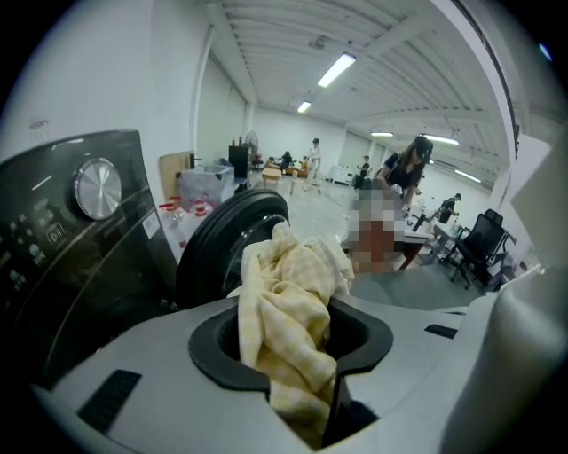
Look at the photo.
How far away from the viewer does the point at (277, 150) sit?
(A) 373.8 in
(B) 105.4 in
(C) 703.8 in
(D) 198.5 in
D
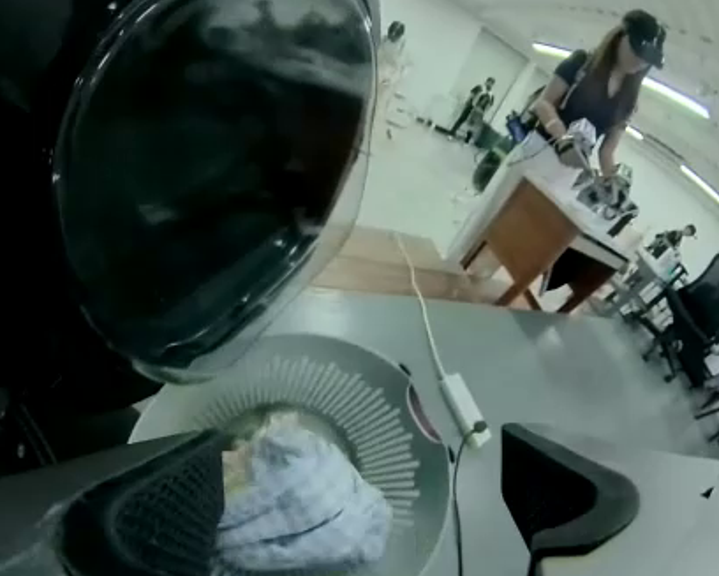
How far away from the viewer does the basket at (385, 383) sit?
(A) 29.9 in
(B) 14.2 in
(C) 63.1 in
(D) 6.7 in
B
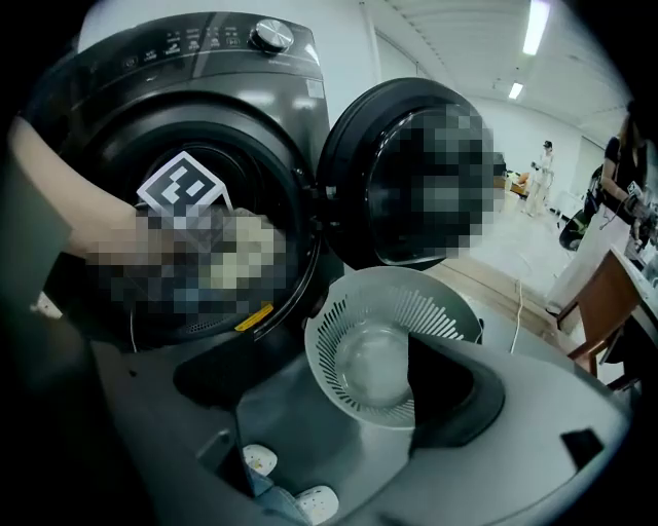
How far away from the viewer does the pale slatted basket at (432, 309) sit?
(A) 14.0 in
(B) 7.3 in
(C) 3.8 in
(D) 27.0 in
A
